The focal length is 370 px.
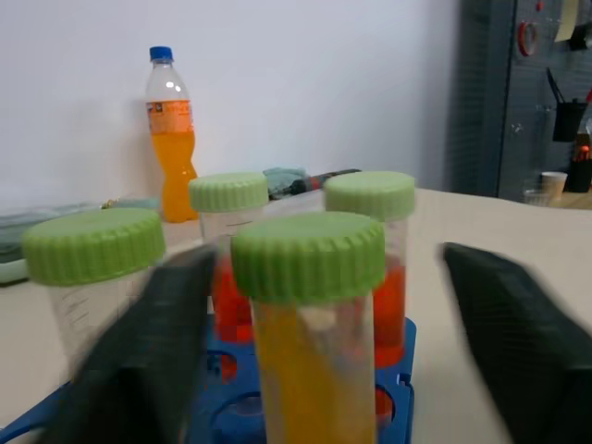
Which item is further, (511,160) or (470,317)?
(511,160)

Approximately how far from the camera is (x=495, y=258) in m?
0.083

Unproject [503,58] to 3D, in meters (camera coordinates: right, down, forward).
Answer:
(0.564, -0.450, 0.984)

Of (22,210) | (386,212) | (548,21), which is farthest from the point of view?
(548,21)

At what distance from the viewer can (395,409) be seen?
5.40 inches

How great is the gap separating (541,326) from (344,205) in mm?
76

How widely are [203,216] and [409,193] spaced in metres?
0.088

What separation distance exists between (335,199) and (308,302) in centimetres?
6.0

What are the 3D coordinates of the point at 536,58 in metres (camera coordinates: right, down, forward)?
(0.683, -0.471, 1.029)

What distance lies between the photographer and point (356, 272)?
3.09 inches

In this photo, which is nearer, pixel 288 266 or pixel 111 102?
pixel 288 266

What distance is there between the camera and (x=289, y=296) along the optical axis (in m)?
0.079

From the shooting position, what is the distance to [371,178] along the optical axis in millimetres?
140

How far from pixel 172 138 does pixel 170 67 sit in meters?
0.104

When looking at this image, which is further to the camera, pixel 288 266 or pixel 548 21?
pixel 548 21

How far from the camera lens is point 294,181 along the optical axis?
2.291 feet

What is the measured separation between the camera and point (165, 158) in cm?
54.3

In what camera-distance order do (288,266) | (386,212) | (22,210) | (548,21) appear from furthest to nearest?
(548,21) → (22,210) → (386,212) → (288,266)

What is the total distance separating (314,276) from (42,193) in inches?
22.72

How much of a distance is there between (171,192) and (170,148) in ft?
0.222

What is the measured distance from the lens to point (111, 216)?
112mm

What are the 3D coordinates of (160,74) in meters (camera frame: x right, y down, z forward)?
(-0.195, -0.215, 0.522)

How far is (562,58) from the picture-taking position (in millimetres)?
1104
